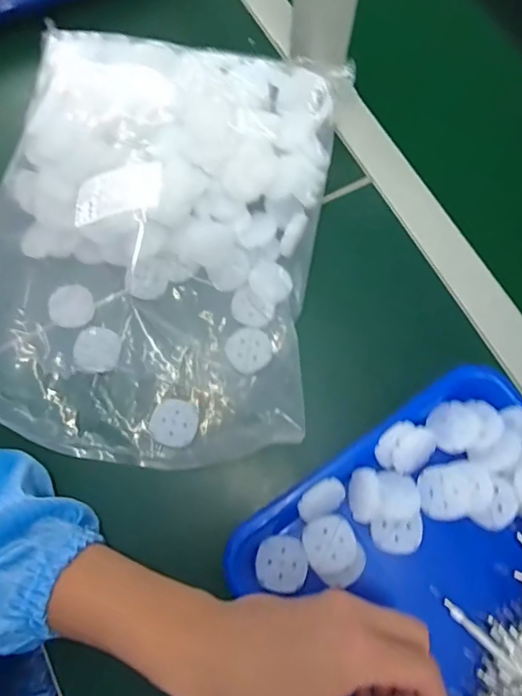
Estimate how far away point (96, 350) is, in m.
0.405
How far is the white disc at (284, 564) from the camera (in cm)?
35.3
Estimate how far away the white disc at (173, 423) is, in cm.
38.8
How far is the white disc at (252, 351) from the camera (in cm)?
40.6
